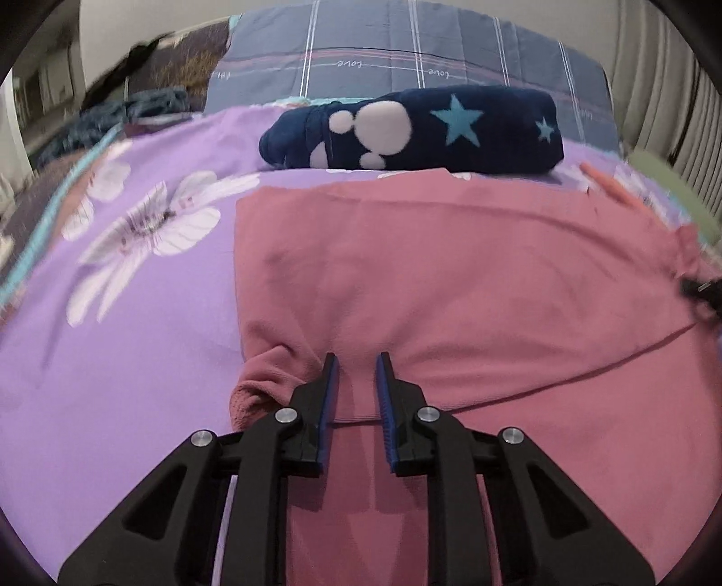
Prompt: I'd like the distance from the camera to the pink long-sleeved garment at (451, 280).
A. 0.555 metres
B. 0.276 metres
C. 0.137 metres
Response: C

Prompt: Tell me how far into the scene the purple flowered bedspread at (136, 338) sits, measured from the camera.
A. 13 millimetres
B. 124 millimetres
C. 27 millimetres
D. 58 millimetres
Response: B

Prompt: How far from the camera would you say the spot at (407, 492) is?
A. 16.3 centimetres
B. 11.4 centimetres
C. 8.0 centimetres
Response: C

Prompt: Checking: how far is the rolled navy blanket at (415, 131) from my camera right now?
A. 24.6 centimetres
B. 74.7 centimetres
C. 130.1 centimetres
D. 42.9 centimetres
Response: A

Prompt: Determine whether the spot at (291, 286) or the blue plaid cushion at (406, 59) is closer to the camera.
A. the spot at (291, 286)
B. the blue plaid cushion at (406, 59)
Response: A

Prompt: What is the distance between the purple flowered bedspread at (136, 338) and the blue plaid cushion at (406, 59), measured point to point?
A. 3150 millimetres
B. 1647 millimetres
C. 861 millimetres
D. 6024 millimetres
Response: C

